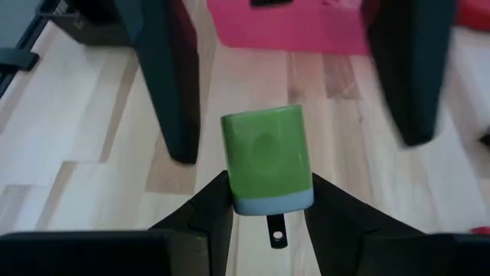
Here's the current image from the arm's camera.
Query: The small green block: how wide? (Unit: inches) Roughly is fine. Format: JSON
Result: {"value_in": 1}
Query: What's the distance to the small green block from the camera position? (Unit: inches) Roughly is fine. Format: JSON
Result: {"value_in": 3}
